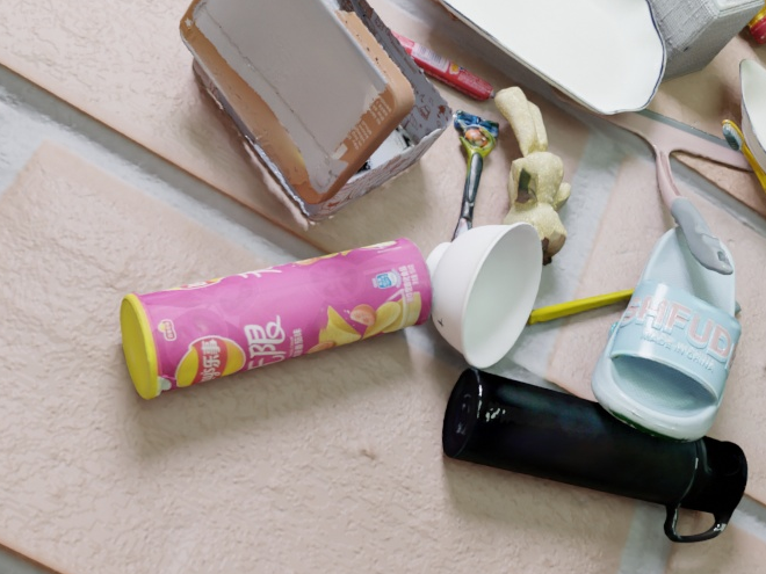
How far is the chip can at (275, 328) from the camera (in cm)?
76.4
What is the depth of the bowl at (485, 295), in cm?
83.8
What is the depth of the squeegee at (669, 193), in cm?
96.3
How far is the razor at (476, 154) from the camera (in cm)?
91.4
